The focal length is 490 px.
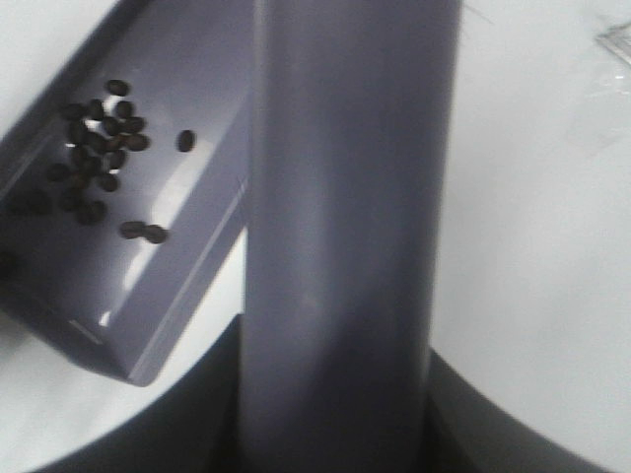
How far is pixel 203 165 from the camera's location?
248 mm

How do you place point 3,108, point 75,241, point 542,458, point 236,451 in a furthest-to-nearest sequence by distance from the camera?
point 75,241
point 3,108
point 236,451
point 542,458

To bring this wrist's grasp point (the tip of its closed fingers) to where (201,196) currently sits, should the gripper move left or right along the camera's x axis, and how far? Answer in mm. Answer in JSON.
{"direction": "left", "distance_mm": 58}

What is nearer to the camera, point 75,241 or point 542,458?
point 542,458

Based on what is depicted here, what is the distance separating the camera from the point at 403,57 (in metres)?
0.073

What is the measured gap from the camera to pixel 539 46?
0.777 feet

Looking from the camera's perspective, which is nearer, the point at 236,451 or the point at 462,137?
the point at 236,451

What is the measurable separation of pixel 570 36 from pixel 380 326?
21.9 cm

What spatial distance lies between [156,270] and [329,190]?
194 mm

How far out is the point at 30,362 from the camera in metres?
0.240

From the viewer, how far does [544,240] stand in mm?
243

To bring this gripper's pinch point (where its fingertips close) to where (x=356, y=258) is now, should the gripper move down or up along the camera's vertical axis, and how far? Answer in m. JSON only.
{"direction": "up", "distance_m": 0.025}

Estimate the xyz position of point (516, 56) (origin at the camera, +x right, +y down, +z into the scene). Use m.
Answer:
(0.095, -0.077, 0.237)

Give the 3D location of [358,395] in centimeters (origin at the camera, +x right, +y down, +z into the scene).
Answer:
(0.7, 2.8, 7.9)

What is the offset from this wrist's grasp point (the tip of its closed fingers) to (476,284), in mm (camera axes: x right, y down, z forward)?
(79, 1, 122)

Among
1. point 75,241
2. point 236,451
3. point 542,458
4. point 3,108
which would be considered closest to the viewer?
point 542,458

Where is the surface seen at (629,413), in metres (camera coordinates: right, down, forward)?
(0.158, 0.098, 0.251)

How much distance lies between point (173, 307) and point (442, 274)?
0.440 feet

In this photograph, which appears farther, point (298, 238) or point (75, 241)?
point (75, 241)

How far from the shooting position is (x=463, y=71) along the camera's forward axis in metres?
0.236

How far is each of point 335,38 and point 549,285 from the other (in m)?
0.214

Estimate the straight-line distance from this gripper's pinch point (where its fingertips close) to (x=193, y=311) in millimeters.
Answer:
141

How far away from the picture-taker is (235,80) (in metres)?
0.248

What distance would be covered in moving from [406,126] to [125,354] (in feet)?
0.712

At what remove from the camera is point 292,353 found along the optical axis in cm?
7.9

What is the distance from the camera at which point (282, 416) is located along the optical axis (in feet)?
0.263

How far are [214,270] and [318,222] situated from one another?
18.1cm
